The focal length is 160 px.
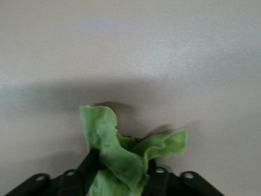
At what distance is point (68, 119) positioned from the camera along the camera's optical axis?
0.148 meters

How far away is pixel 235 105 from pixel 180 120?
0.173ft

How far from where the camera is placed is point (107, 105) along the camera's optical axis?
0.147 m

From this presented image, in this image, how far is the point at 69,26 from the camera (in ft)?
0.454

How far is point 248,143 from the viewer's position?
0.493ft

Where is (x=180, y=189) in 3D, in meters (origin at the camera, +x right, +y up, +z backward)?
(0.032, -0.059, -0.101)

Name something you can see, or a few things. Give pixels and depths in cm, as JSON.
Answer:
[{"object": "lettuce", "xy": [123, 157], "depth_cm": 12.7}]

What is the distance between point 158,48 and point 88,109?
0.081 metres

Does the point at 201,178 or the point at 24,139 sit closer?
the point at 201,178

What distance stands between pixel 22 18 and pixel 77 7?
0.164 feet

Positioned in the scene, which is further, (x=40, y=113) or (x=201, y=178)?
(x=40, y=113)

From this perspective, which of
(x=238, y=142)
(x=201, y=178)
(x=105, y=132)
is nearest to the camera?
(x=201, y=178)

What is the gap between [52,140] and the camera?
151 mm

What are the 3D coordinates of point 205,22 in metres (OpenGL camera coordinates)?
(0.065, 0.067, -0.137)

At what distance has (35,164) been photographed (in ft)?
0.505

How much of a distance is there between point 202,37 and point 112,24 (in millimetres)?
80

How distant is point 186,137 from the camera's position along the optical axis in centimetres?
14.0

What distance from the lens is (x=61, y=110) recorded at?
5.80 inches
